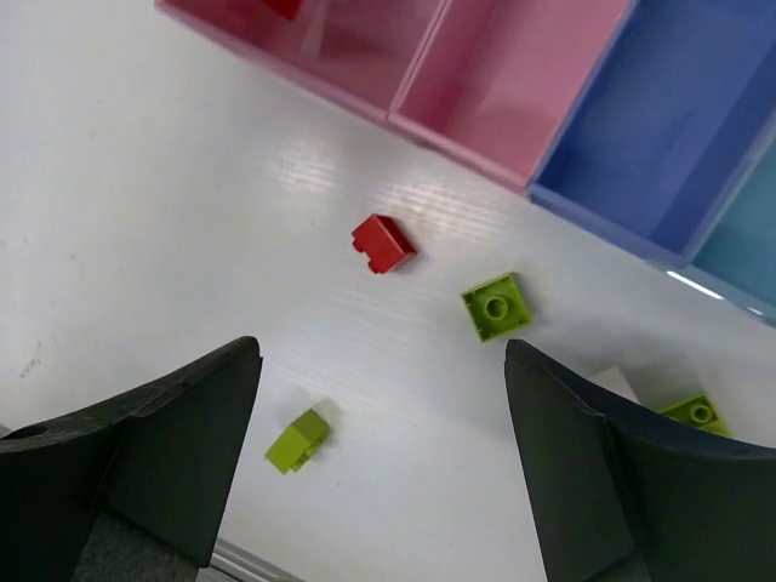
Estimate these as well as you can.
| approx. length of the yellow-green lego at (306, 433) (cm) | 4.2 |
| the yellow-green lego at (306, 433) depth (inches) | 12.3 |
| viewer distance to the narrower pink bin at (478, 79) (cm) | 28.3 |
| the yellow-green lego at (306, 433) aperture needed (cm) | 2.5 |
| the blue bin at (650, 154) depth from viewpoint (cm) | 26.3 |
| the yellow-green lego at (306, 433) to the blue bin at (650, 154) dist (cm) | 26.8 |
